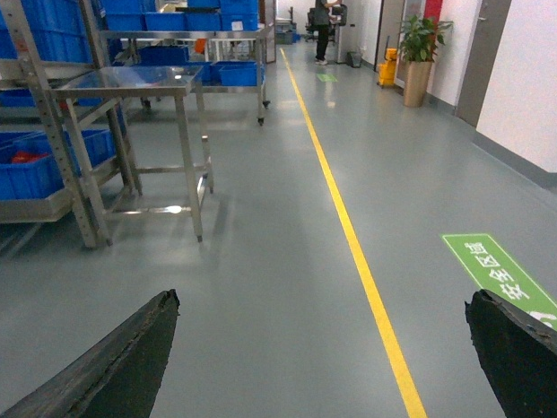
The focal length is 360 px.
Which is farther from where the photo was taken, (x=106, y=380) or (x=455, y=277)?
(x=455, y=277)

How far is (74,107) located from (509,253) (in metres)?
2.34

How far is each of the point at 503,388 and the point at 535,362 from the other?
1.4 centimetres

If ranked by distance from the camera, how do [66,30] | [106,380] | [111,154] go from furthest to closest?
1. [111,154]
2. [66,30]
3. [106,380]

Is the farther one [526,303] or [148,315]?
[526,303]

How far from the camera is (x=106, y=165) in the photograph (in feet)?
7.04

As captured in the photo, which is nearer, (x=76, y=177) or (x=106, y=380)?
(x=106, y=380)

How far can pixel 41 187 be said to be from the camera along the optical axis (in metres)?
1.58

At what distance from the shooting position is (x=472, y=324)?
0.317 ft

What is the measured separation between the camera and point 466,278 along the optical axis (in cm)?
161.7

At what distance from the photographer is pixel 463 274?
5.391 feet

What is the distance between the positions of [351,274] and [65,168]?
136.5 cm

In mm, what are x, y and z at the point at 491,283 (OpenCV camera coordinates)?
(956, 337, 1578)

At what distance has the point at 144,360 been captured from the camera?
80 mm

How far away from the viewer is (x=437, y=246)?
1.84 meters

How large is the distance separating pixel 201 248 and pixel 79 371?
1.84 meters

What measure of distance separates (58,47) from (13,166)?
639 millimetres

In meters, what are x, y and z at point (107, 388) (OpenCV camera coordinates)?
(-0.032, 0.034, 0.067)

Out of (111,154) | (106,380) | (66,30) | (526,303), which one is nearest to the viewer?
(106,380)

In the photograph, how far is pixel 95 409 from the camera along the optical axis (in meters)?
0.06

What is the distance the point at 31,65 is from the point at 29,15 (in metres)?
0.42

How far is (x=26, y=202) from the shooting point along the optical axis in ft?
5.10

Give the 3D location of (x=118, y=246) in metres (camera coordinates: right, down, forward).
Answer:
(-0.828, 0.194, 1.884)
